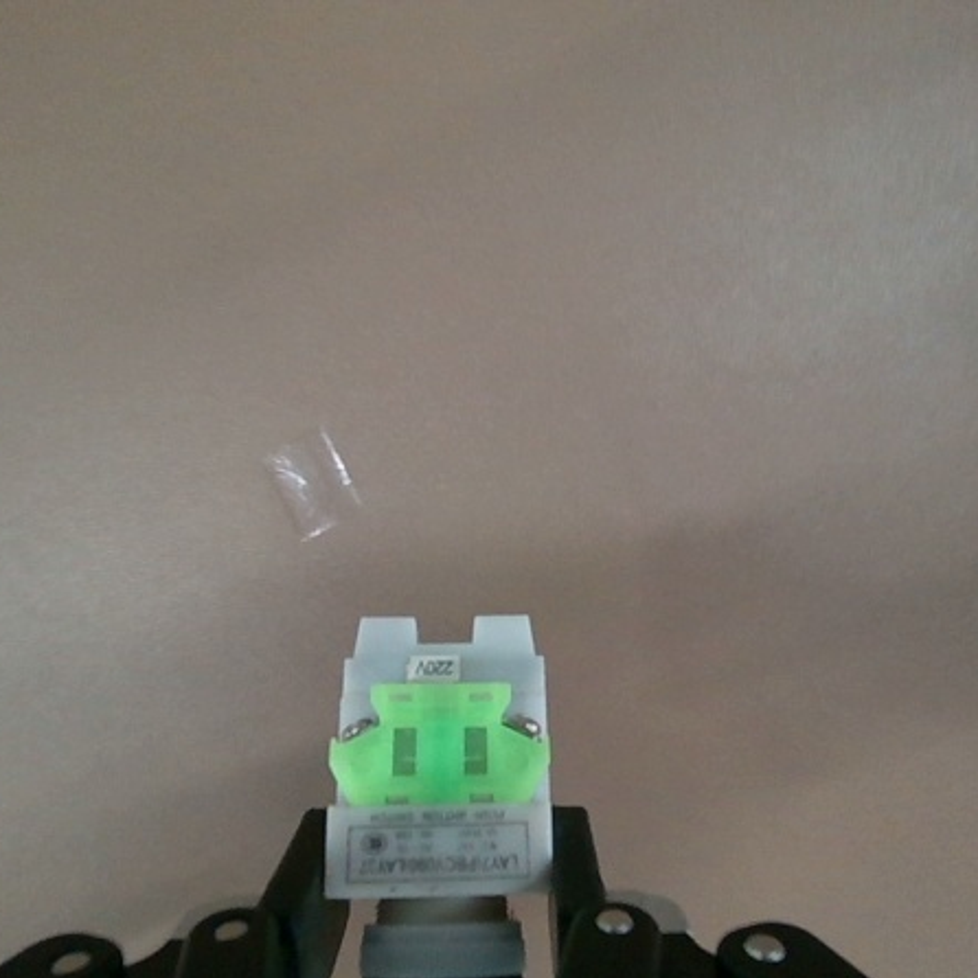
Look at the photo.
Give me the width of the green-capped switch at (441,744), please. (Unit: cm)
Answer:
2.0 centimetres
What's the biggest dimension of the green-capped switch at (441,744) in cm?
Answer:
3.6 centimetres
